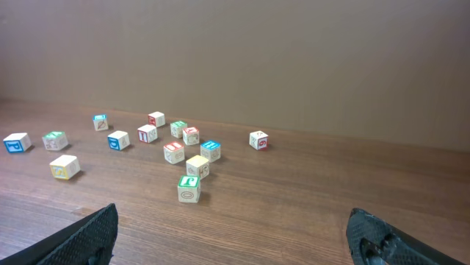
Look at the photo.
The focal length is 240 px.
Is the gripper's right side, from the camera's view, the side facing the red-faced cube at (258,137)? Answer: Yes
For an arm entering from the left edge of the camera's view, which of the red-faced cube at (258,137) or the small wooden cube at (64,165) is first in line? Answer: The small wooden cube
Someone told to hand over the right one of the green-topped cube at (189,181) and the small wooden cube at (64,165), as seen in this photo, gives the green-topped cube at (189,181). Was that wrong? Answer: No
